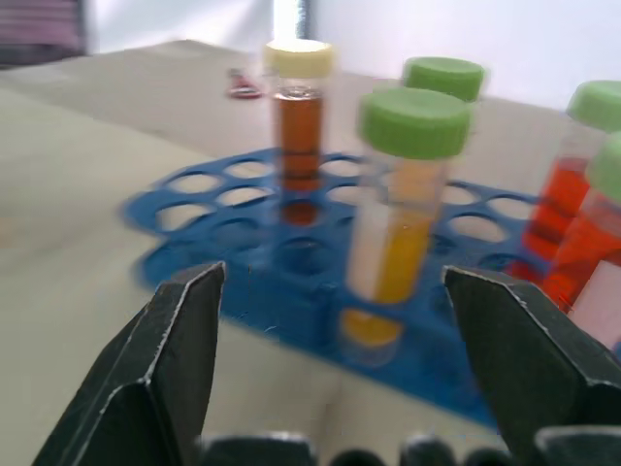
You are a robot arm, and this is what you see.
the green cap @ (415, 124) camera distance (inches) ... 4.2
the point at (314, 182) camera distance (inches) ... 8.6
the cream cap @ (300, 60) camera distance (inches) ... 6.9
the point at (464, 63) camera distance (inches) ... 6.5
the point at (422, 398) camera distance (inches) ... 6.3
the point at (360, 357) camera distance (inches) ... 6.6
